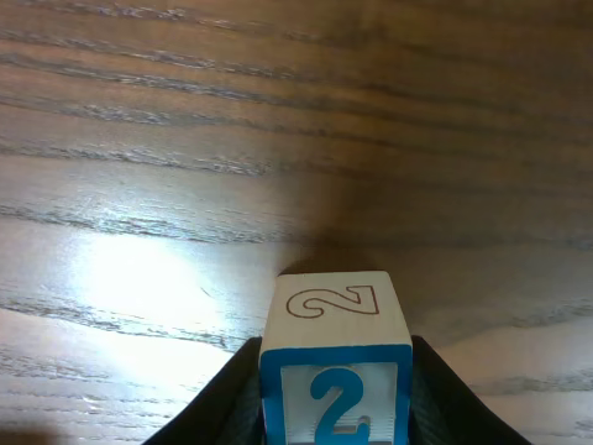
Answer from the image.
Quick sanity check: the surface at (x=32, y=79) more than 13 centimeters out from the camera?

Nope

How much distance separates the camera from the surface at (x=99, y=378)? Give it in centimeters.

11.9 centimeters

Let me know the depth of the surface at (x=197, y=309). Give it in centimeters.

11.0 centimeters

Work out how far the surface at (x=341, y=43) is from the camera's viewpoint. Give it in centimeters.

8.6 centimeters

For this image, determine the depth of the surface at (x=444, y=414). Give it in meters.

0.059 meters

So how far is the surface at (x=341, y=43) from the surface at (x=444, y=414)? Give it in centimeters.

7.4 centimeters

